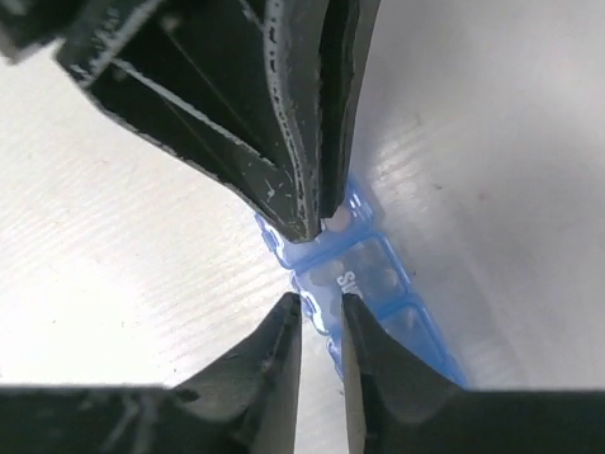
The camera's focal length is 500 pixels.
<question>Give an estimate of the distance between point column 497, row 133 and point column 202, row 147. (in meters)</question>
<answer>0.109 m</answer>
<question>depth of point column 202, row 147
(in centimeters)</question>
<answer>14.3 cm</answer>
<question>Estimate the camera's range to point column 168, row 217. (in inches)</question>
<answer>8.7 in</answer>
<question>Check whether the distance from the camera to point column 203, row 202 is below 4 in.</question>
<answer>no</answer>
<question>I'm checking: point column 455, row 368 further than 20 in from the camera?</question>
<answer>no</answer>
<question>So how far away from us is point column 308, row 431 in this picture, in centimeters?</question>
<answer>21.2 cm</answer>
